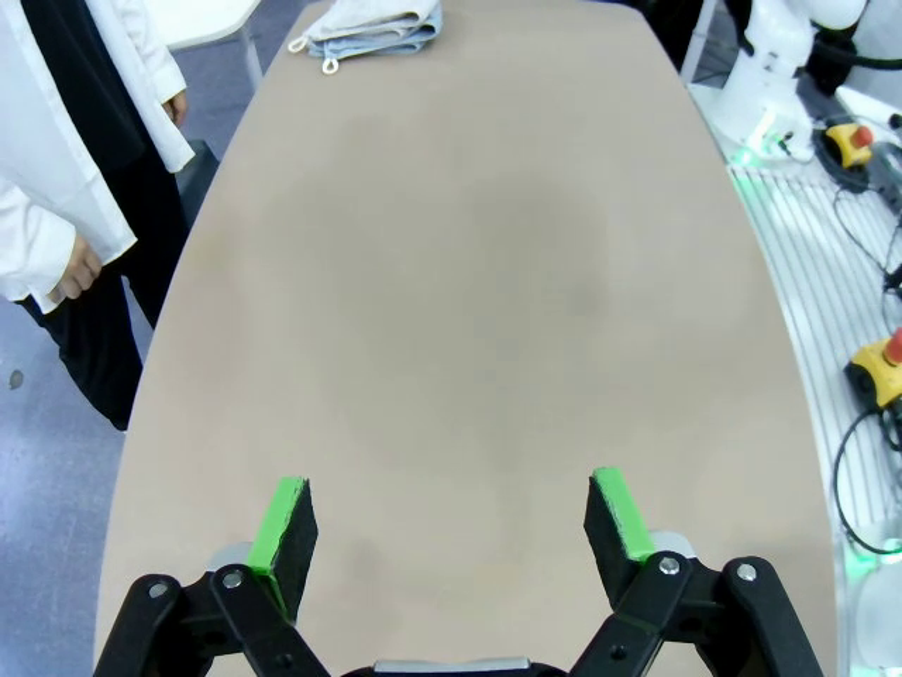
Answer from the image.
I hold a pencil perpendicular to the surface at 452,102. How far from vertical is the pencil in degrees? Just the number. 0
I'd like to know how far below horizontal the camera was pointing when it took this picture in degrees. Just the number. 60
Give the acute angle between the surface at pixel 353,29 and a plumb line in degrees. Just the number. 75
